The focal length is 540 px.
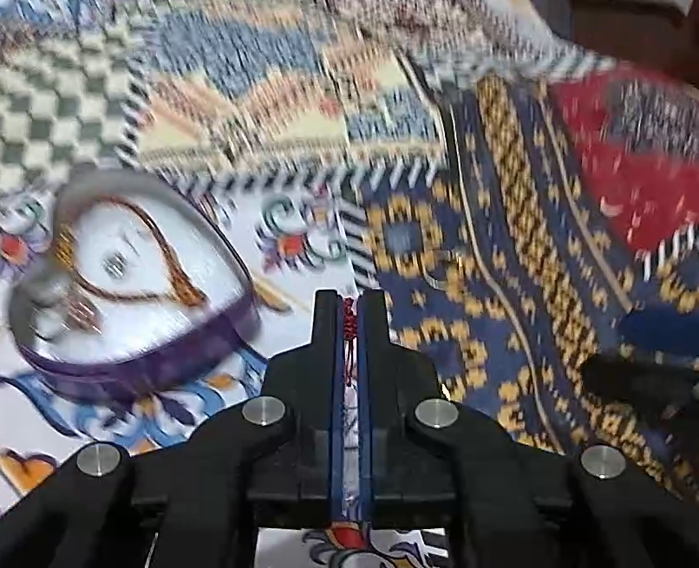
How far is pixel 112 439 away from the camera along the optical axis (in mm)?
189

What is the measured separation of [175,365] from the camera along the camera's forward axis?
0.203 m

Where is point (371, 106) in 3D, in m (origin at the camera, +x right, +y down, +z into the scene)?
(0.013, -0.103, 0.298)

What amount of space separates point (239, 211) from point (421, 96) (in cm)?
13.4

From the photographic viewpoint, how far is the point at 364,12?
0.528 metres

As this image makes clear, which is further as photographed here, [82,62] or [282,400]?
[82,62]

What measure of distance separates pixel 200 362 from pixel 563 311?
17.7 cm

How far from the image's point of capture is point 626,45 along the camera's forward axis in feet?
5.332

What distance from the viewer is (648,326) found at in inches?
7.36

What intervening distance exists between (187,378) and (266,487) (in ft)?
0.487

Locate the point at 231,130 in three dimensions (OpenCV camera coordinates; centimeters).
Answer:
(-6.3, -8.0, 27.1)

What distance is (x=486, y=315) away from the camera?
0.833 feet

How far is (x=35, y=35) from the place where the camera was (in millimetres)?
407

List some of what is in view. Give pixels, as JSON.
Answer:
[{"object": "red thread", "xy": [349, 319]}]

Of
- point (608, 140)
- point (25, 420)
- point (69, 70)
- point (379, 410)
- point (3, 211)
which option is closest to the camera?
point (379, 410)

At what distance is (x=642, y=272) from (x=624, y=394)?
12.9 cm

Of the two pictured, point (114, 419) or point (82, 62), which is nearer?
point (114, 419)

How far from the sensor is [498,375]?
23.2 centimetres
